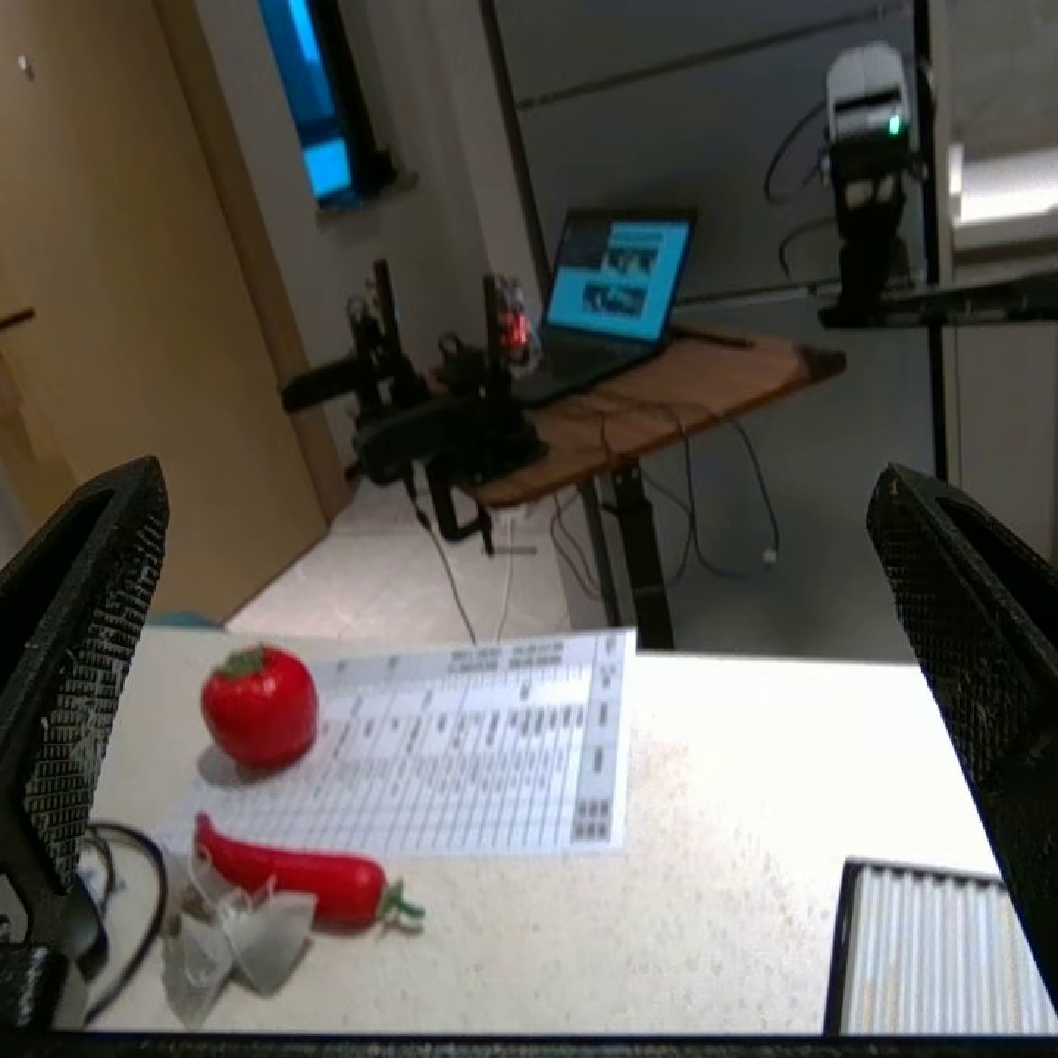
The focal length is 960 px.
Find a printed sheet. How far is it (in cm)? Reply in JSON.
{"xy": [456, 763], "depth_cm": 58.5}
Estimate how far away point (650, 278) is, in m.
1.439
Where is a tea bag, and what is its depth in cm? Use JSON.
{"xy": [235, 939], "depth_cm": 47.1}
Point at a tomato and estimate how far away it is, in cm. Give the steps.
Location: (257, 707)
Edge pixels: (235, 651), (290, 766)
Apparent size = √((290 - 235)² + (766 - 651)²) = 127 px
Physical size ≈ 8.4 cm
Depth = focal length × physical size / apparent size = 960 × 8.4 / 127 = 63.5 cm
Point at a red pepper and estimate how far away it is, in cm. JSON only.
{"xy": [296, 873], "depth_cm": 49.4}
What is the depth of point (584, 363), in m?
1.413
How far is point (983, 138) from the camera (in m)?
1.853
